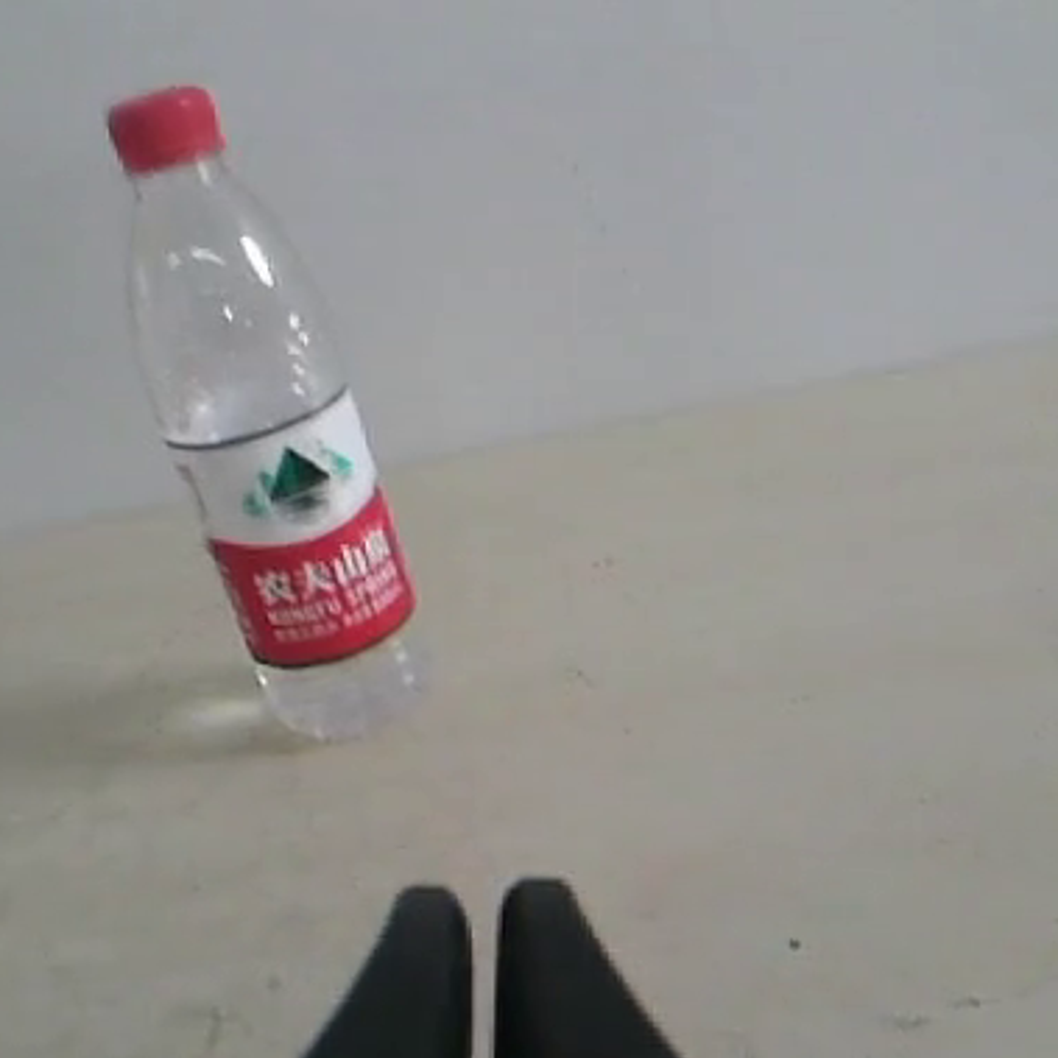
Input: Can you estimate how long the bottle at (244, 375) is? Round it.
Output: 9 inches
